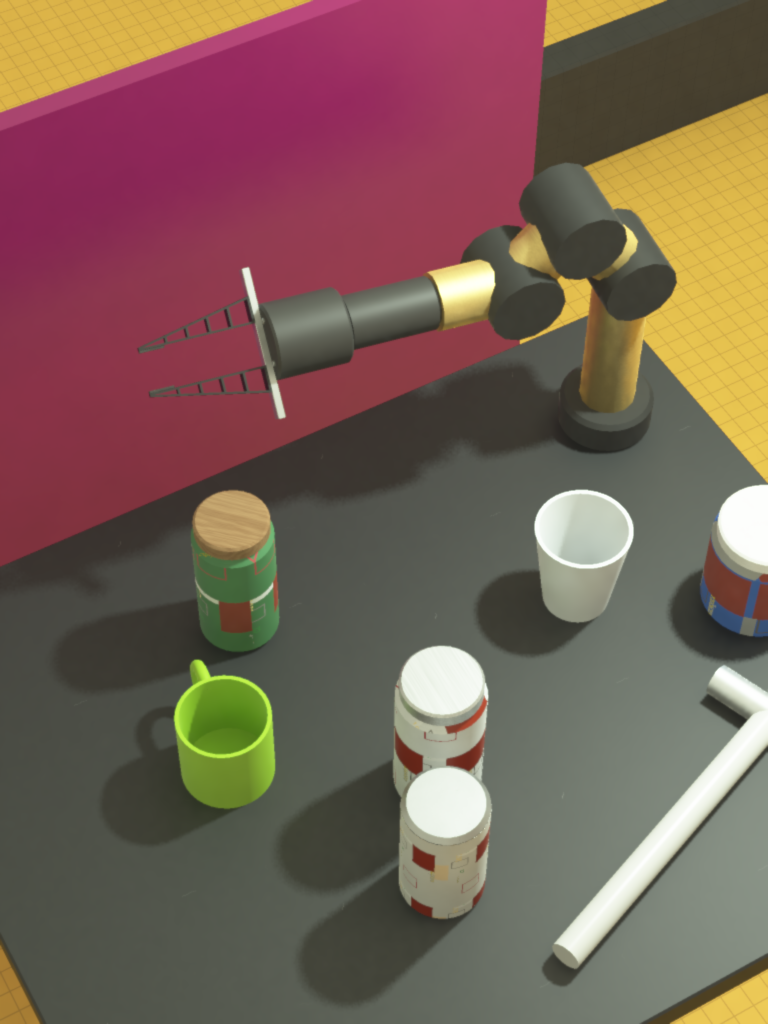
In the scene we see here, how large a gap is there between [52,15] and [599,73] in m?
0.922

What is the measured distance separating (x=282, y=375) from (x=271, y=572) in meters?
0.161

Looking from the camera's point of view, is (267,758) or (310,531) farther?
(310,531)

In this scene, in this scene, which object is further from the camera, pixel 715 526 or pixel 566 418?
pixel 566 418

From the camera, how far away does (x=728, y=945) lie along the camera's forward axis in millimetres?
1638

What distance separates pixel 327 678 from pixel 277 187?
1.500 feet

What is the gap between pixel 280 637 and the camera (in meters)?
1.809

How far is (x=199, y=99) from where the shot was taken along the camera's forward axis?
1.814 m

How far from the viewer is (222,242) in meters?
1.954

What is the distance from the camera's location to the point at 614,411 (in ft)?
6.280

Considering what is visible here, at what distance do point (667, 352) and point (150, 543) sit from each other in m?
1.320

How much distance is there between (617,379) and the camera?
74.02 inches

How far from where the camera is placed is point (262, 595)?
5.725ft

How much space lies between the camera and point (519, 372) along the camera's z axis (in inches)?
78.39

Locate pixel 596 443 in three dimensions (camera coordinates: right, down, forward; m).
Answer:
(0.189, -0.061, 1.923)

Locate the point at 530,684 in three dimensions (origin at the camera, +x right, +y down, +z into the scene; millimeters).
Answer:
(120, 142, 1781)

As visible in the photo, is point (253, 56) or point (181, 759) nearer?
point (181, 759)

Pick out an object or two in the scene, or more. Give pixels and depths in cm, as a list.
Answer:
- jar (439, 714): 159.4 cm
- cup (581, 541): 182.5 cm
